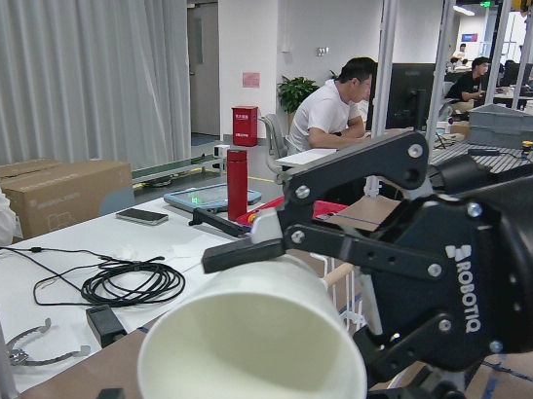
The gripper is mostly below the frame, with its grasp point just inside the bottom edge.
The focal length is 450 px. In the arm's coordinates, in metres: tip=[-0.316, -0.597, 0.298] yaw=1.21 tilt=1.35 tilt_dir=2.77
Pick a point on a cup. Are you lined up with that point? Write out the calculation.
Cup: pixel (252, 374)
Spot straight below the gripper: (267, 397)
Error right in the image ≈ -0.002 m
Error up in the image ≈ 0.051 m
Image right, in the arm's axes = (cos(yaw), sin(yaw)) = (cos(1.21), sin(1.21)) = (0.353, 0.936)
Image up, in the arm's axes = (-sin(yaw), cos(yaw)) = (-0.936, 0.353)
Move = error right × image right + error up × image up = -0.002 × (0.353, 0.936) + 0.051 × (-0.936, 0.353) = (-0.048, 0.016) m
Goal = tip + move = (-0.316, -0.597) + (-0.048, 0.016) = (-0.364, -0.581) m
Length of the move = √((-0.048)² + 0.016²) = 0.051 m
Lined up (within 0.02 m)? 0.051 ≥ 0.02, so no
